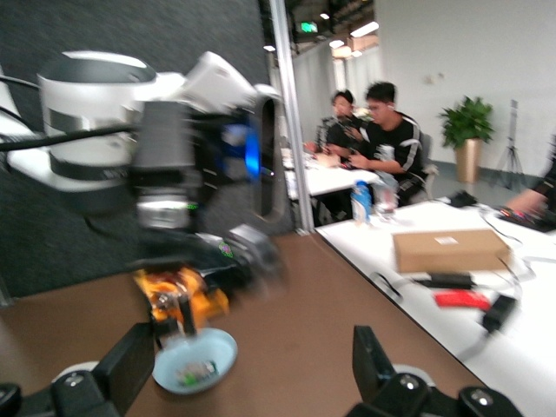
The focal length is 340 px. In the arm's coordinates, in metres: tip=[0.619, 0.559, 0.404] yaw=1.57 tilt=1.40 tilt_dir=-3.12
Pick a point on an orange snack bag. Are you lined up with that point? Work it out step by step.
Orange snack bag: at (177, 299)
Going straight down, the gripper lands: below the picture
Gap right in the picture ≈ -0.046 m
Gap up in the picture ≈ 0.028 m
Picture right, in the arm's axes = (cos(yaw), sin(yaw)) = (cos(1.57), sin(1.57)) = (0.001, 1.000)
Picture up, in the arm's axes = (-sin(yaw), cos(yaw)) = (-1.000, 0.001)
Move = gap right × picture right + gap up × picture up = -0.046 × (0.001, 1.000) + 0.028 × (-1.000, 0.001) = (-0.028, -0.046) m
Target = tip + move = (0.619, 0.559) + (-0.028, -0.046) = (0.591, 0.513) m
Distance to move = √((-0.028)² + (-0.046)²) = 0.054 m
Lined up (within 0.02 m)? 0.054 ≥ 0.02, so no
